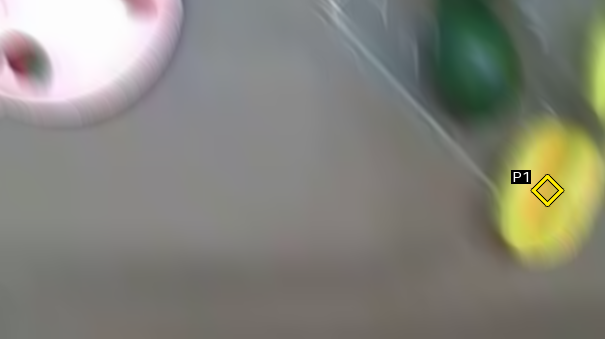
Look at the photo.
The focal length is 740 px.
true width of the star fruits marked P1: 7.1 centimetres
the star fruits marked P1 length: 10.4 centimetres
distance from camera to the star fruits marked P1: 53.8 centimetres
